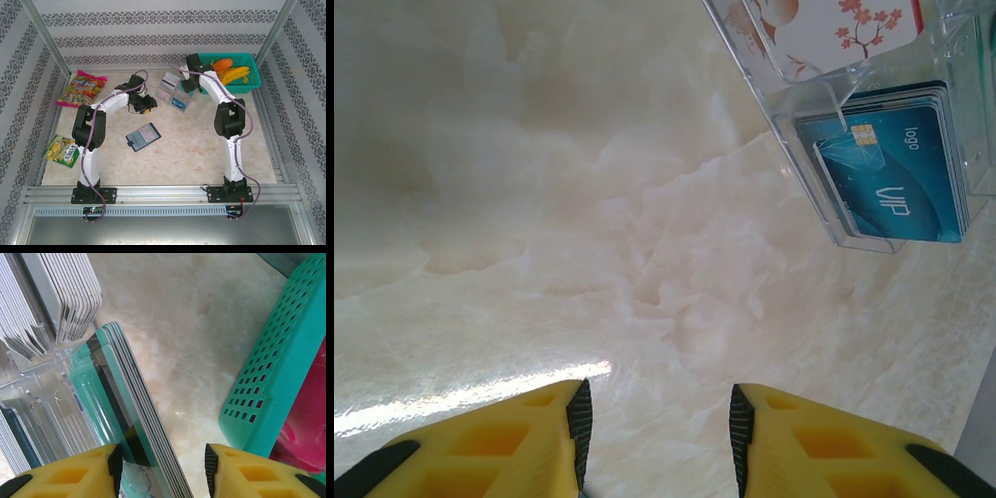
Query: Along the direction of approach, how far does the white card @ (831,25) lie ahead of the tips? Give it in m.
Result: Approx. 0.087 m.
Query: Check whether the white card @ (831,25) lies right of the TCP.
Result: Yep.
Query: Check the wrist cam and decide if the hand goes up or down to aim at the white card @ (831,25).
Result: Up.
